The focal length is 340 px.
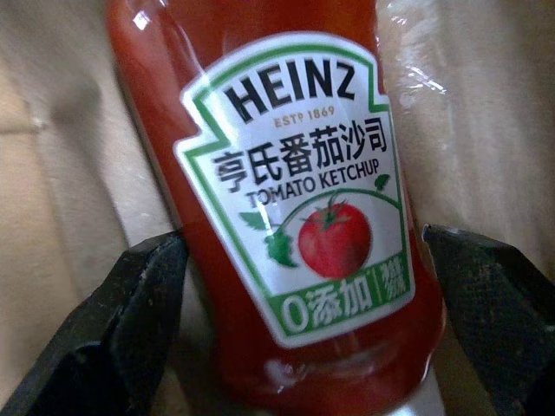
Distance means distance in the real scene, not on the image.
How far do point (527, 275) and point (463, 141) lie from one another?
2.54 inches

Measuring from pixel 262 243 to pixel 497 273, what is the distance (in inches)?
1.95

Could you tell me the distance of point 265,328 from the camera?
0.077m

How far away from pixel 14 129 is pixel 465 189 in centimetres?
13.4

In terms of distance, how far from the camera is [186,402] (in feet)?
0.317

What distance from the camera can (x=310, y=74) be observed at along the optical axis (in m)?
0.074

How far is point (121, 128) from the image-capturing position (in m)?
0.096

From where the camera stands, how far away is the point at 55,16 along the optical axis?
9.0cm

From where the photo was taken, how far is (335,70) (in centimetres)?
7.6

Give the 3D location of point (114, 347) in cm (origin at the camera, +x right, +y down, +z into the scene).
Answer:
(-2.8, 2.5, 6.1)

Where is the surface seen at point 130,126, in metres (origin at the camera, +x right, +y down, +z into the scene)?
(-0.041, -0.024, 0.098)

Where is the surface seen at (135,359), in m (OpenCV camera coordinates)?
(-0.027, 0.029, 0.067)

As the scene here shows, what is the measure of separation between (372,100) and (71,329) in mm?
78

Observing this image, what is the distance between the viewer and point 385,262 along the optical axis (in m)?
0.085

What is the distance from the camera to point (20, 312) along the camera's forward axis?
0.077 meters

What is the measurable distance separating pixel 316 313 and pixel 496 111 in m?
0.099

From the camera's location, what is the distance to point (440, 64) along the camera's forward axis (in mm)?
119
